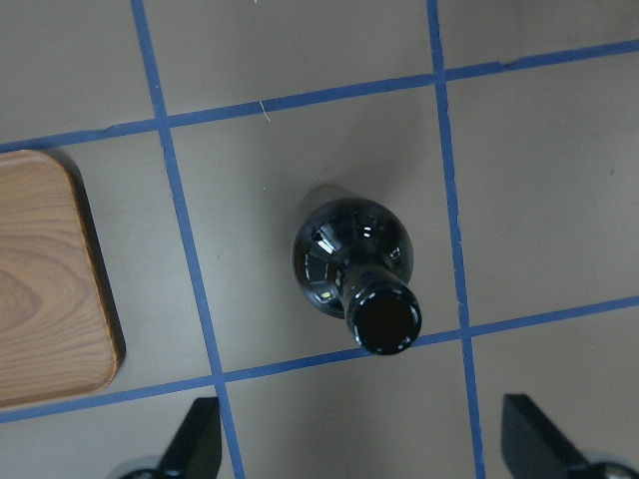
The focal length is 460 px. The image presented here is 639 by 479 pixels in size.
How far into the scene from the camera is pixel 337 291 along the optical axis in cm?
24.8

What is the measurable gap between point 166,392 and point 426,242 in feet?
0.93

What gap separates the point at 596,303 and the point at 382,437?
24.7 cm

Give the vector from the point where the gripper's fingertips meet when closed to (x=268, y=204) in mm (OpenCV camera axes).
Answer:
(-61, -89, 249)

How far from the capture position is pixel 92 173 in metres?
0.40

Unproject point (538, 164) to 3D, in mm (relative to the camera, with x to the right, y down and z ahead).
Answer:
(195, -68, 419)

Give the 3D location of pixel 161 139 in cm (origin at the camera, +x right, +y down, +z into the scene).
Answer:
(-13.9, -8.5, 39.4)

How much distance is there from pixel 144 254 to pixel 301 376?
18.5 cm

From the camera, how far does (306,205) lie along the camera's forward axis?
0.41 metres

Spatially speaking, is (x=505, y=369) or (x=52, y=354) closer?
(x=52, y=354)

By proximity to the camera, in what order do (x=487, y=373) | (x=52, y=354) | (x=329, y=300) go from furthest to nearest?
1. (x=487, y=373)
2. (x=52, y=354)
3. (x=329, y=300)

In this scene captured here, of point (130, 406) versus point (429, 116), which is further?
point (130, 406)

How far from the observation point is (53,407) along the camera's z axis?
43.3 centimetres

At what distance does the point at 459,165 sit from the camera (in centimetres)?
41.4

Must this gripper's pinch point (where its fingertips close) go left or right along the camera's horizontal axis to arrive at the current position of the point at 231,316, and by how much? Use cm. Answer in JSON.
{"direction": "left", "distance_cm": 9.8}

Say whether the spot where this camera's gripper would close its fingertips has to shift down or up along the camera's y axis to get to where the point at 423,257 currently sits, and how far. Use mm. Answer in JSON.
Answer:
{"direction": "up", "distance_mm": 41}

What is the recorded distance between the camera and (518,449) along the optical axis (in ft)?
0.44

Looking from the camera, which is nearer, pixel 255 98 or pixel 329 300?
pixel 329 300

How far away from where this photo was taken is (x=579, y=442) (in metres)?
0.48

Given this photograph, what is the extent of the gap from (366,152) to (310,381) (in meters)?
0.22

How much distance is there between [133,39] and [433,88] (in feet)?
0.83

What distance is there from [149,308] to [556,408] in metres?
0.41

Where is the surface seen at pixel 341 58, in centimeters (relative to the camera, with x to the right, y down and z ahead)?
(1.5, -15.3, 39.1)

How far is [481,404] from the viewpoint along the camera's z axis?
462 mm

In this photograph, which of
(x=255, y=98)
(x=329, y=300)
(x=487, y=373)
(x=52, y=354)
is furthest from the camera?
(x=487, y=373)

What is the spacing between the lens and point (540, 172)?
1.378ft

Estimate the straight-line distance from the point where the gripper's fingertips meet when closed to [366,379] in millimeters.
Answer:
300
